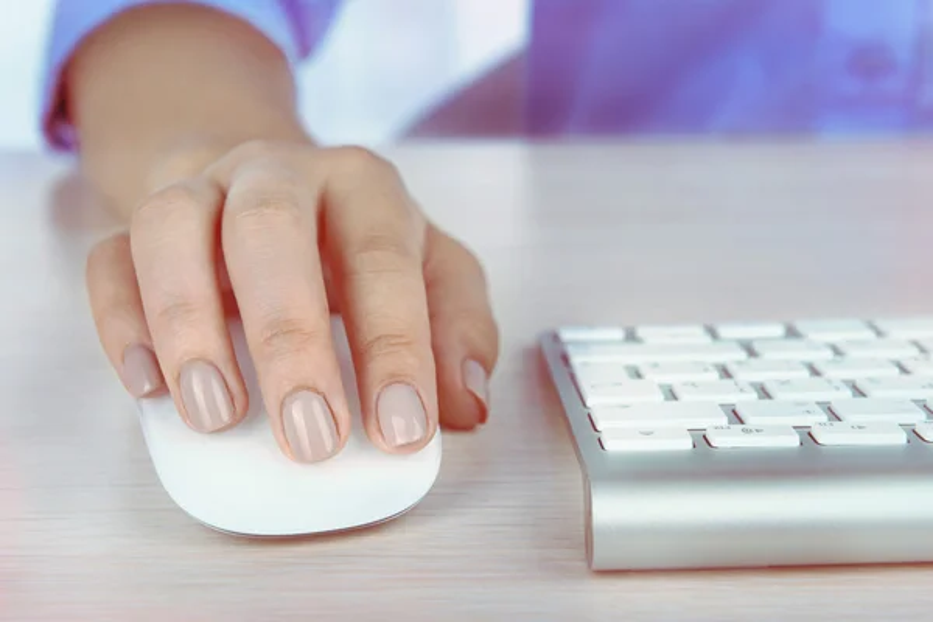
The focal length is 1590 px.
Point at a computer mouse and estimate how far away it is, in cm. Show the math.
Position in the image: (276, 481)
Edge pixels: (148, 450), (431, 484)
Apparent span = √((431 − 148)² + (484 − 450)²) = 285 px
Physical span ≈ 5.2 cm
Distance = focal length × physical span / apparent span = 1590 × 5.2 / 285 = 29.0 cm
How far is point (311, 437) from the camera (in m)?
0.290
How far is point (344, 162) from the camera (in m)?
0.357
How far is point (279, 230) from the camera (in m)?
0.323
